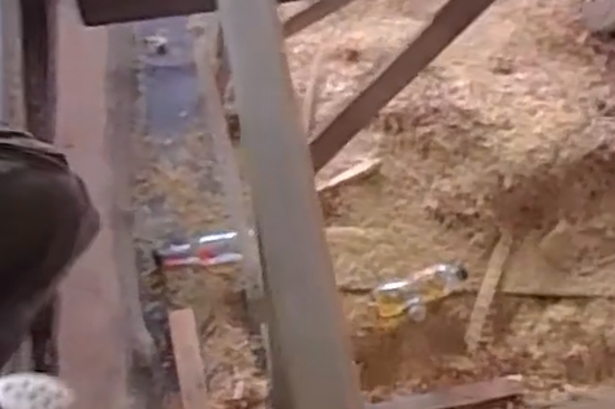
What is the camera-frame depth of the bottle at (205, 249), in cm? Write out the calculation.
Edge pixels: (153, 258), (243, 245)
Physical size across the line of sight ≈ 18.2 cm
Size in the image = √((243 - 153)² + (258 - 245)²) = 91 px
Focal length ≈ 810 px
Depth = focal length × physical size / size in the image = 810 × 18.2 / 91 = 162.0 cm
